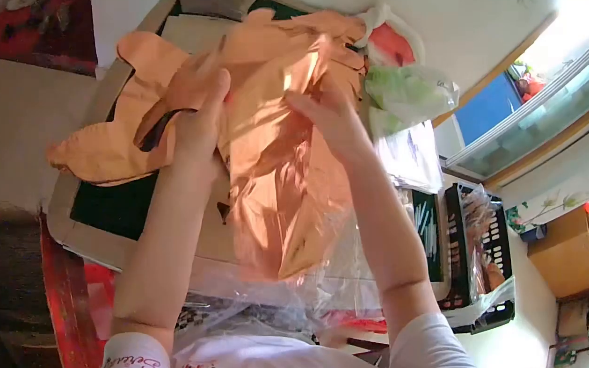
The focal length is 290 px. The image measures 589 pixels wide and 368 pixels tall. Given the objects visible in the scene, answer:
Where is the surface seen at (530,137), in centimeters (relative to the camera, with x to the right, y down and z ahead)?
(176.7, -28.2, 157.7)

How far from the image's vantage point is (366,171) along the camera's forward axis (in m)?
0.339

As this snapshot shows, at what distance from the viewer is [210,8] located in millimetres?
651

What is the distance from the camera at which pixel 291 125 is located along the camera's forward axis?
346 mm

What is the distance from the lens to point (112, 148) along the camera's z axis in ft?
1.432

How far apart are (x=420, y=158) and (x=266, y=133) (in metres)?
0.589

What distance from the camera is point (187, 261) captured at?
300mm

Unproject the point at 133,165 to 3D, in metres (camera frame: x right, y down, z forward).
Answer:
(-0.278, -0.027, 0.444)

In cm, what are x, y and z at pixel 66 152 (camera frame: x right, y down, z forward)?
(-40.0, -4.5, 38.8)

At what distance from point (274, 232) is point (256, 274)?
0.227ft

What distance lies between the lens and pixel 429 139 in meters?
0.860

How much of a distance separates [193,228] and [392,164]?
0.552 metres

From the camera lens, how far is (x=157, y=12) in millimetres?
600

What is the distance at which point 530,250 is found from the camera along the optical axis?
8.207ft

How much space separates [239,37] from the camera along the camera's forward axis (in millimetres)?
317
